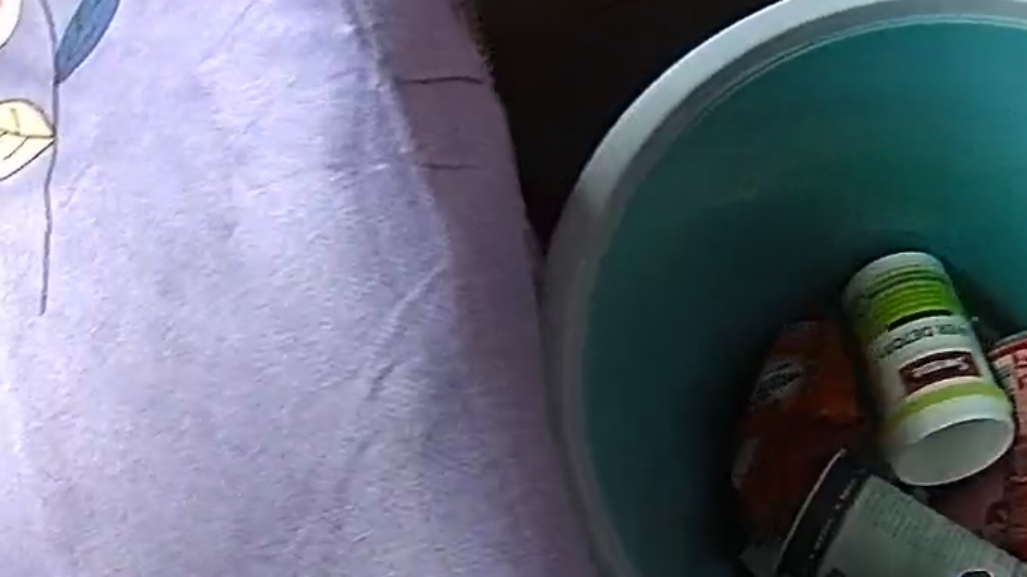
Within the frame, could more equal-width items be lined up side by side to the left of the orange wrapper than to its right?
yes
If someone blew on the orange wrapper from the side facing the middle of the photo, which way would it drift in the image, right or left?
right
